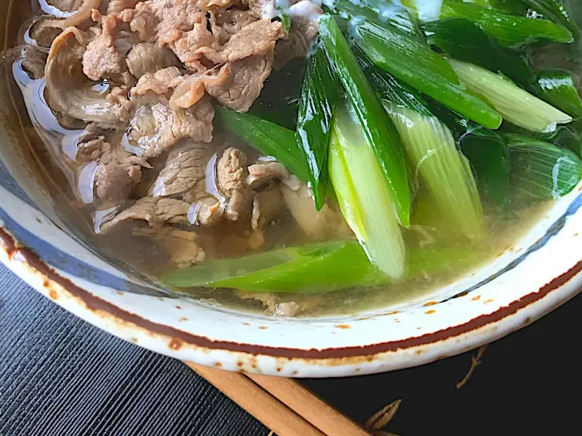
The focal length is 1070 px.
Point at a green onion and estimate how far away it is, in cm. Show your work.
Pixel: (315, 269)
Opposite edges: (162, 279), (480, 257)
Apparent size = √((480 - 162)² + (279 - 257)²) = 319 px
True size ≈ 7.2 cm
Depth = focal length · true size / apparent size = 1070 · 7.2 / 319 = 24.2 cm
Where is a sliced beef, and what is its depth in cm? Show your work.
Pixel: (80, 87)
Opposite edges: (51, 44), (112, 127)
Apparent size = √((112 - 51)² + (127 - 44)²) = 103 px
True size ≈ 2.5 cm
Depth = focal length · true size / apparent size = 1070 · 2.5 / 103 = 26.0 cm
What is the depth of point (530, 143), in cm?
25.3
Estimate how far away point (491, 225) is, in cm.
25.2
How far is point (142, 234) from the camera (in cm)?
24.9
